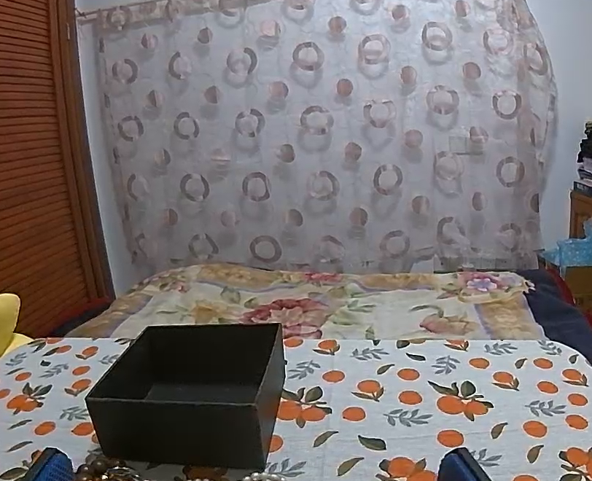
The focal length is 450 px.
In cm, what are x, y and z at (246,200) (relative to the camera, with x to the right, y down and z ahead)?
(-24.9, -20.7, 227.0)

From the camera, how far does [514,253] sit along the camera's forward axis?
208.5 cm

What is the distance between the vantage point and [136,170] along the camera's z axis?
90.74 inches

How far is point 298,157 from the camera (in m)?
2.191

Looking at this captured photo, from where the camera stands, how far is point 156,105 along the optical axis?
2.213 m

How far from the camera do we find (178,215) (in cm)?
233.0

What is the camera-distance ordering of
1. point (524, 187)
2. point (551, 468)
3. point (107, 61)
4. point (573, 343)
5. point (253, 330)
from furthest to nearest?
point (107, 61) > point (524, 187) > point (573, 343) > point (253, 330) > point (551, 468)

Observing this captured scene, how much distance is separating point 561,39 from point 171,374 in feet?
7.804

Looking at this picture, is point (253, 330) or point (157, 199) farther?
point (157, 199)

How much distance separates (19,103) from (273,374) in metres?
1.185

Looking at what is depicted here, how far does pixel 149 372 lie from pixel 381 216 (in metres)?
1.907

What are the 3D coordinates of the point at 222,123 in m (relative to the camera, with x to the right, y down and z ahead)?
(-0.358, -0.598, 2.199)

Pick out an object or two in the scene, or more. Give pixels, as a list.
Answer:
- open black box [191, 396]

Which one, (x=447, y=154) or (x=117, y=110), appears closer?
(x=447, y=154)

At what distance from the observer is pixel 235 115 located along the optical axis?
2183 mm

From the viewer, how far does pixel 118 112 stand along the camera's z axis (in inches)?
88.18

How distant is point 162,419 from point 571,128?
2356 mm

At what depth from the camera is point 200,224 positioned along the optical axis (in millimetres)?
2324
